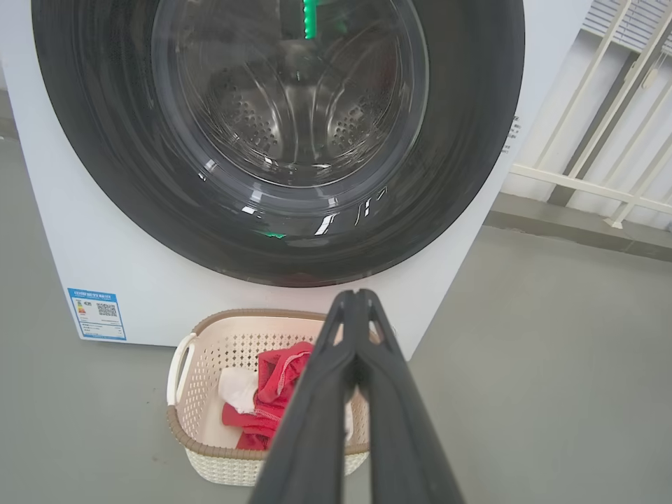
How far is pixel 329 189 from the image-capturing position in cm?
50.6

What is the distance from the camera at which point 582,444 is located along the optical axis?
0.64m

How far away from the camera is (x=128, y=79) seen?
0.38 m

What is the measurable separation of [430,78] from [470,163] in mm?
109

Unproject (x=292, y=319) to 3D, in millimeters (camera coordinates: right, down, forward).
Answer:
(-73, 117, 585)

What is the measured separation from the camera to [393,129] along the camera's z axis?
45.7 cm

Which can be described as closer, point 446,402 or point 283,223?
point 283,223

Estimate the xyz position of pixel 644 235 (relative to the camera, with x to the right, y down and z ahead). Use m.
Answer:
(1.639, -0.092, 1.687)

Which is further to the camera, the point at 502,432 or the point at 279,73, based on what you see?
the point at 502,432

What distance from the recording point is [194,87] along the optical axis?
1.421ft

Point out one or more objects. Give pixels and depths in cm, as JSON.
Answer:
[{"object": "basket", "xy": [215, 344], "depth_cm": 55.8}, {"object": "white railing", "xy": [643, 203], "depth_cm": 165.3}]

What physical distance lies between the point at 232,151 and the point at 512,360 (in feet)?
2.55

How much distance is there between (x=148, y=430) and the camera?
1.696 ft

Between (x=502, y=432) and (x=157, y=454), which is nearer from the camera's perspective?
(x=157, y=454)

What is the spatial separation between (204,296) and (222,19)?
0.38 m

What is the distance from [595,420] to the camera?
0.70 meters

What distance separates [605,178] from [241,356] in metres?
1.90

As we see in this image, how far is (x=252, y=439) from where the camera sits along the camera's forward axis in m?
0.50
